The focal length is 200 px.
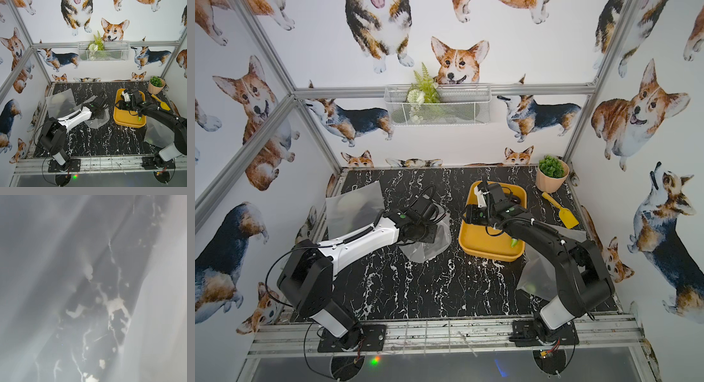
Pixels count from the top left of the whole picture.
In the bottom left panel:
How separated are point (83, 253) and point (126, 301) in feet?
0.176

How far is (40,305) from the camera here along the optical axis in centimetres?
19.5

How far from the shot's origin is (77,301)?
0.187 metres

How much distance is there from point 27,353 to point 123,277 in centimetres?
10.2

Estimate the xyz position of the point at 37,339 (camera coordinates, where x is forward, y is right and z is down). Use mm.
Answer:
(198, -44, 41)

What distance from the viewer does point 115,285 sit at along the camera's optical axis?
7.04 inches

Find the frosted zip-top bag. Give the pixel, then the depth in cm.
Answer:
(30, 243), 19.3 cm

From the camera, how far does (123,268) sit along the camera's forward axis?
6.92 inches

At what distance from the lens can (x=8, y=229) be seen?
19.8 cm

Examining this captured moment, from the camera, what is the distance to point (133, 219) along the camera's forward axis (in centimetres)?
16.9

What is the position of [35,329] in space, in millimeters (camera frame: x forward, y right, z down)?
(198, -46, 32)

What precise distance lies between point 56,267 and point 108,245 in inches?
1.85

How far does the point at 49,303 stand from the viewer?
19.3 cm

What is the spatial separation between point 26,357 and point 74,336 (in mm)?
44

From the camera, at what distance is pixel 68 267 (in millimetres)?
186
